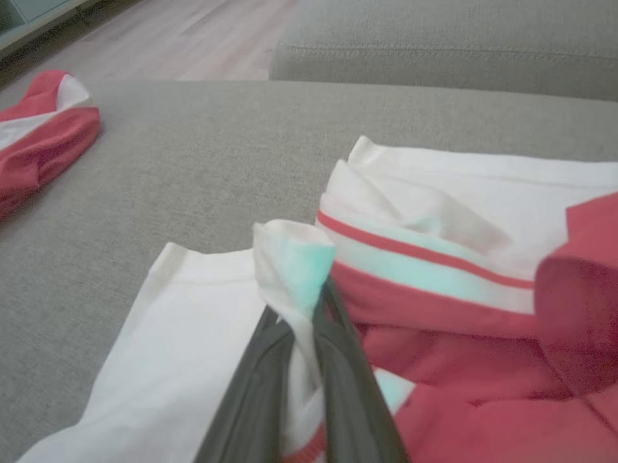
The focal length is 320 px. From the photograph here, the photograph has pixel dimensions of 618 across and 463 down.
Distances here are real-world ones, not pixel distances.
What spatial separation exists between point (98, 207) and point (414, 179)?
186 millimetres

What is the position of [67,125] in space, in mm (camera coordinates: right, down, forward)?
(-184, -81, 239)

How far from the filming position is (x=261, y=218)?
0.537 ft

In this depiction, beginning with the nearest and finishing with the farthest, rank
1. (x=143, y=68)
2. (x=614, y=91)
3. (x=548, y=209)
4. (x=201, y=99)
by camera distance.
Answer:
(x=548, y=209) < (x=201, y=99) < (x=614, y=91) < (x=143, y=68)

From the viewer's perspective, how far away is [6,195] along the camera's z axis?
194 mm

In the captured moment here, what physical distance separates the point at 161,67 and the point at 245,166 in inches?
56.04

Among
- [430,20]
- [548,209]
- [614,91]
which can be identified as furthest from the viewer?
[430,20]

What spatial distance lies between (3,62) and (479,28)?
2428 millimetres

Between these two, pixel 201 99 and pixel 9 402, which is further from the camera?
pixel 201 99

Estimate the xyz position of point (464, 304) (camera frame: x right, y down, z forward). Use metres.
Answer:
(0.046, 0.022, 0.094)

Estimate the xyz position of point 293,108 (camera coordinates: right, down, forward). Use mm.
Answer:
(-12, -90, 241)

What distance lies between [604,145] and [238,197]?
19.8 cm

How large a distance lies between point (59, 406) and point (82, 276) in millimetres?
65

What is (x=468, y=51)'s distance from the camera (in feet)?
1.171

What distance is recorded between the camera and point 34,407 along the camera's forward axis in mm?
119

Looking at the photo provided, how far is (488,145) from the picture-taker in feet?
0.589

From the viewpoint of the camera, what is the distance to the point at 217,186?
187 millimetres

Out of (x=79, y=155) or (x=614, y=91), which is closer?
(x=79, y=155)

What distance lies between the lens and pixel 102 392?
11.7 centimetres

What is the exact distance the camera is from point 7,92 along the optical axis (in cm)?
148.5

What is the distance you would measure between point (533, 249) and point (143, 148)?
24.5cm

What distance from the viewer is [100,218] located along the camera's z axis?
18.6cm

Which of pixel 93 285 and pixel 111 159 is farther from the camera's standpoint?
pixel 111 159
